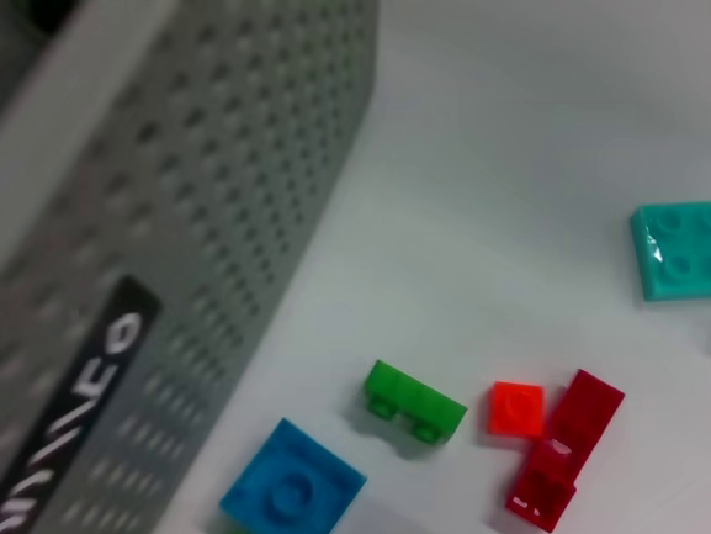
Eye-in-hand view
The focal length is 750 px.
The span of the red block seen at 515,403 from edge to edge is 0.6 inches.
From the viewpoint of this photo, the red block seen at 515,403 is 9.2 inches away.
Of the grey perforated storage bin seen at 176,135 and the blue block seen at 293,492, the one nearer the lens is the grey perforated storage bin.
